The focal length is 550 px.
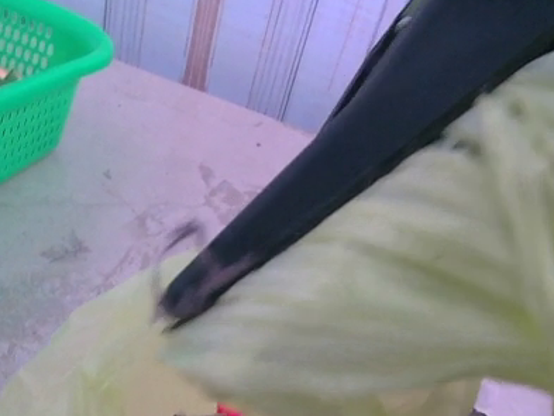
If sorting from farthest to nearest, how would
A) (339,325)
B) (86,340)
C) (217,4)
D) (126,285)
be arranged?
(217,4) > (126,285) > (86,340) > (339,325)

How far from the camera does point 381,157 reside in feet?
0.21

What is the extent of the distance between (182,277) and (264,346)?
12 mm

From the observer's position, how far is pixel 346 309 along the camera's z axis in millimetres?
61

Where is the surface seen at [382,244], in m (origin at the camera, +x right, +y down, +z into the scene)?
(0.012, 0.004, 0.061)

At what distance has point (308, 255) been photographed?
0.205 feet

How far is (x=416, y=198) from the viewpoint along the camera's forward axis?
2.44 inches

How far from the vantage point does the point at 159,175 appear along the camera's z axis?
49.8 cm

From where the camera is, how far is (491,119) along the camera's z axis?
0.202 feet

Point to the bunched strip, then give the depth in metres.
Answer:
[386,312], 0.061 metres

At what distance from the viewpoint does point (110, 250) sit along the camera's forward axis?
40.4 cm

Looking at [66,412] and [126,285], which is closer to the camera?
[66,412]

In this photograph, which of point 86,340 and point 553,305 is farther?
point 86,340

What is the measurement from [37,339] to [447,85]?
322 millimetres

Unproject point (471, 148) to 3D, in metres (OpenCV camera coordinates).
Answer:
(0.022, -0.007, 0.062)

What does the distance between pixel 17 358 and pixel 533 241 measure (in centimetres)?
31.7

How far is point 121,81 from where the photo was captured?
0.63 m

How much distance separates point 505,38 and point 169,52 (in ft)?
2.25
